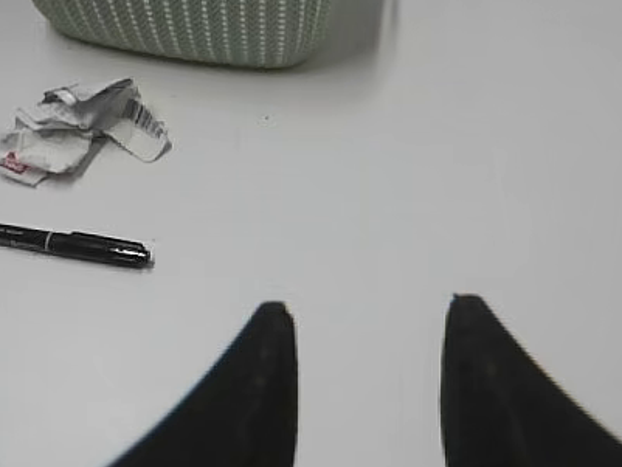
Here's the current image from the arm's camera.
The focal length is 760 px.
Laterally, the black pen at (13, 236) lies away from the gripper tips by 0.17 metres left.
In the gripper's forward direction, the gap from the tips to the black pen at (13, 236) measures 0.24 metres.
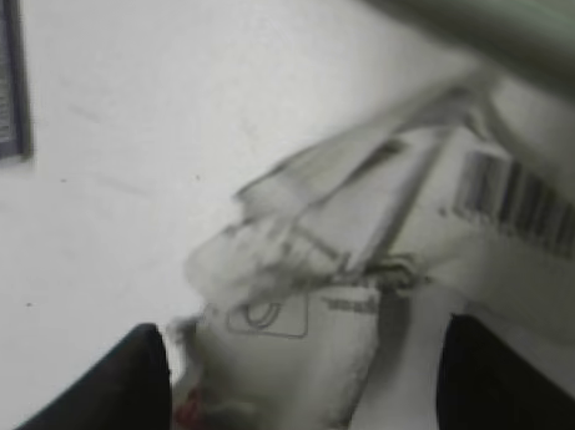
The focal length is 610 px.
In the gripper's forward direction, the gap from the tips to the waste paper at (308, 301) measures 0.01 metres.
